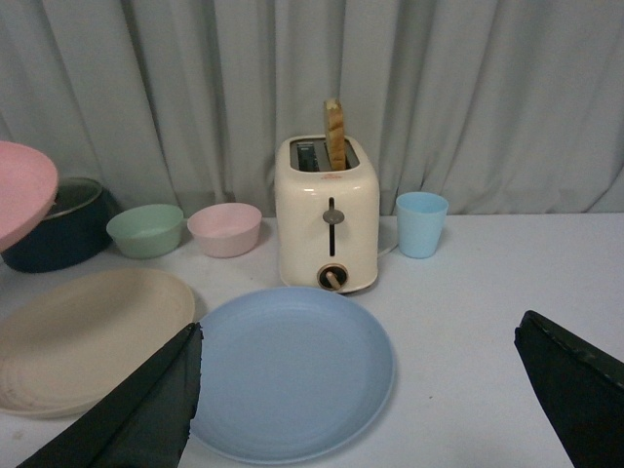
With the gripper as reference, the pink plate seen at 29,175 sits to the left.
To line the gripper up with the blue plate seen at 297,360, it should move 2 centimetres left and 26 centimetres down.
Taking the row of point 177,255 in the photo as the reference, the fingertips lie below it.
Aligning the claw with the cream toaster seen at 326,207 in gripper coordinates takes 1 centimetre right and 12 centimetres down.
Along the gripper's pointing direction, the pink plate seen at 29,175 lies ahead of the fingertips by 31 centimetres.
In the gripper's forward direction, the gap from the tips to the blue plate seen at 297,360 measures 22 centimetres.
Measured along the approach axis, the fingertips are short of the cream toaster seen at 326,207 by 33 centimetres.
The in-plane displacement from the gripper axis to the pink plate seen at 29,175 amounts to 31 centimetres left and 8 centimetres down.
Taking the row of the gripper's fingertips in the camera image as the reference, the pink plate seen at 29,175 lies above it.
